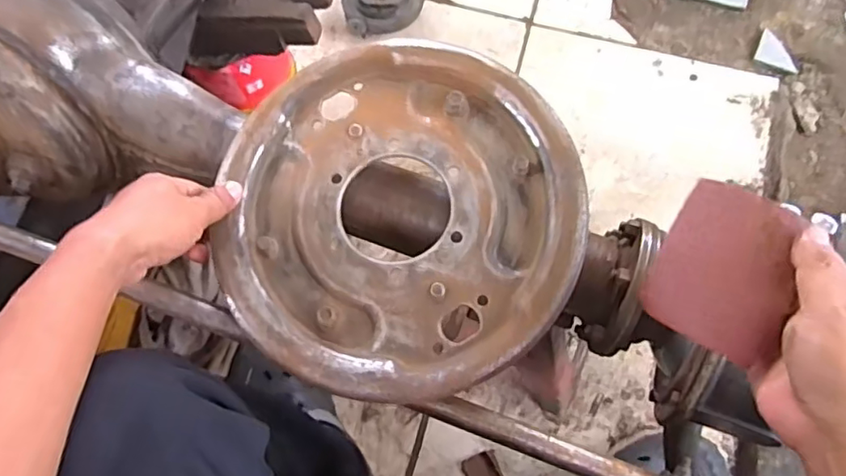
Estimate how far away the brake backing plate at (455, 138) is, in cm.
48.0
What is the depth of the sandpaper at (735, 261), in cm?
37.4
